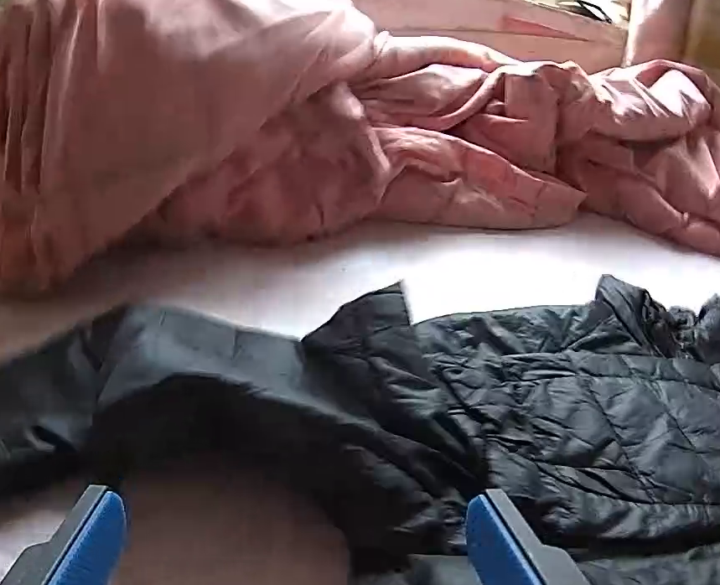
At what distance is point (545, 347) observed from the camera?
0.353m

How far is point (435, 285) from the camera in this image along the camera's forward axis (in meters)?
0.446

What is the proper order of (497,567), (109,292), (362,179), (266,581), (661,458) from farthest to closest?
(362,179)
(109,292)
(661,458)
(266,581)
(497,567)

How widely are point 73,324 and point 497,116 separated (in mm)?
563

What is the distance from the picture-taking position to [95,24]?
0.984ft

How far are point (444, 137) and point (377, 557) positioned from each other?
482 millimetres

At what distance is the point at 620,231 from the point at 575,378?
0.463 m

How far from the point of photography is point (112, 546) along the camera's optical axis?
9.4 centimetres

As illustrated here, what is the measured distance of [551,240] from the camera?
1.936 ft

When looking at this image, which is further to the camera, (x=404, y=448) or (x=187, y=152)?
(x=187, y=152)

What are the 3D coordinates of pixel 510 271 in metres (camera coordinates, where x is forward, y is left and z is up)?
(0.498, -0.150, 0.023)

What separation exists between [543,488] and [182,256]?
35.6 cm

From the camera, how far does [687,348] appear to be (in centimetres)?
36.8

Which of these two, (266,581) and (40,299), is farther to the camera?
(40,299)

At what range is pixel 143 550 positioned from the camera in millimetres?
189

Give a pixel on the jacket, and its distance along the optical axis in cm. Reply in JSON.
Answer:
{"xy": [655, 416], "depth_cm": 27.1}

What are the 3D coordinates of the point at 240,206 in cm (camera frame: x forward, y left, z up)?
(45.2, 10.5, 7.9)

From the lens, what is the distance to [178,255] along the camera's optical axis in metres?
0.443
